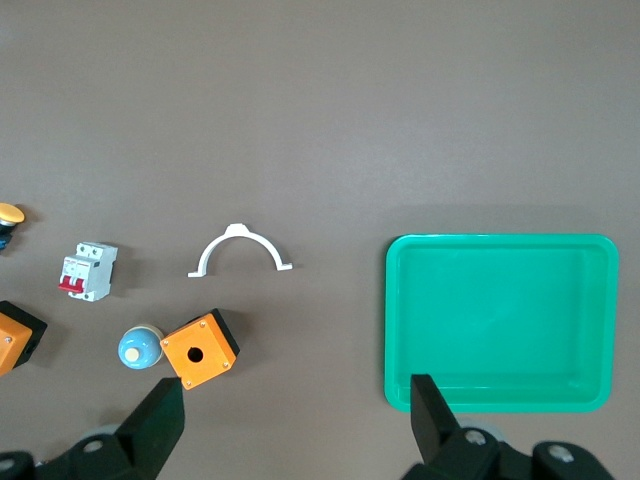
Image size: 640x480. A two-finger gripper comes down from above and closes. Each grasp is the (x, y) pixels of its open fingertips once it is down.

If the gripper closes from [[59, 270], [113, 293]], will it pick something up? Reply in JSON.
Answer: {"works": true}

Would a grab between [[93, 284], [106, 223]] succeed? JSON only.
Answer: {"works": false, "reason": "finger_hits_object"}

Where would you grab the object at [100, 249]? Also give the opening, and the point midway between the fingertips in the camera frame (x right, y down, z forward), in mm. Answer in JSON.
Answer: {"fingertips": [[83, 302], [92, 240]], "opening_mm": 90, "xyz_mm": [-331, 43, 542]}

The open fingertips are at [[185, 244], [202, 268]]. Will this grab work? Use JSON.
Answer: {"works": false, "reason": "finger_hits_object"}

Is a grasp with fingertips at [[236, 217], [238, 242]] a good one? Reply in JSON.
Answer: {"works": true}

